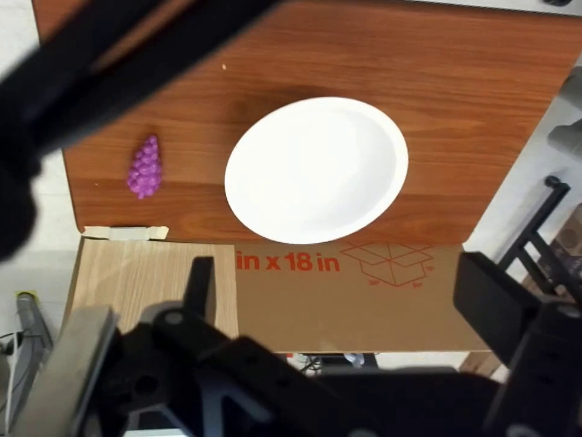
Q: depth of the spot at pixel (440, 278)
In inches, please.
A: 27.6 in
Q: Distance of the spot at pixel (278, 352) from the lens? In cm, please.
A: 59.1 cm
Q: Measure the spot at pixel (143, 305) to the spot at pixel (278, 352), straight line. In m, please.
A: 0.189 m
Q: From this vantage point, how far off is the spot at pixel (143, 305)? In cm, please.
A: 57.6 cm
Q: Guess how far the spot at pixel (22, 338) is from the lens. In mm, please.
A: 1882 mm
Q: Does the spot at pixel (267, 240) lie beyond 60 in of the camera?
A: no
